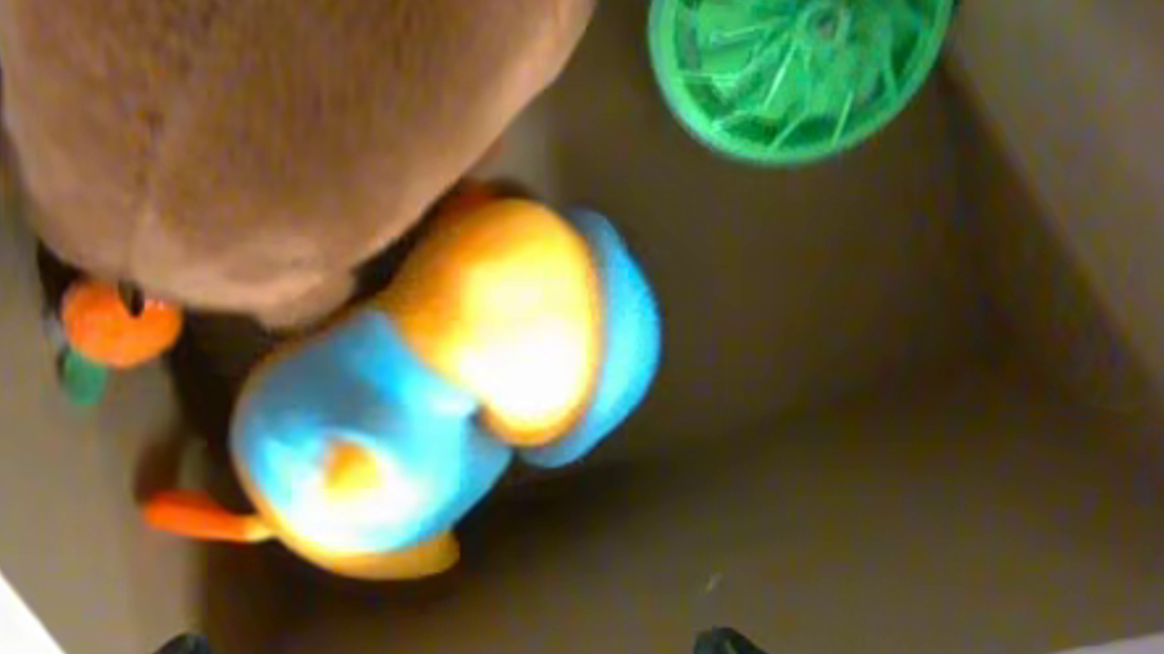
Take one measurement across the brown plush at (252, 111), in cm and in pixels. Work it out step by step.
True span: about 8.1 cm
Endpoints: (1, 111), (518, 111)
Apparent span = 518 - 1 = 517 px
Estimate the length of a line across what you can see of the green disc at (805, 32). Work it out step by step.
True span: about 5.1 cm
Endpoints: (650, 32), (944, 32)
Apparent span = 944 - 650 = 294 px
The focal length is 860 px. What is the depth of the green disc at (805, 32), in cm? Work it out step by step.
Distance = focal length * true span / apparent span = 860 * 5.1 / 294 = 14.9 cm
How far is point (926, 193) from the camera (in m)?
0.185
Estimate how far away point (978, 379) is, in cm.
19.1
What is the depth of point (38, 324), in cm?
17.1
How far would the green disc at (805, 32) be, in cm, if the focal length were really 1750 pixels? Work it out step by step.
Distance = focal length * true span / apparent span = 1750 * 5.1 / 294 = 30.4 cm
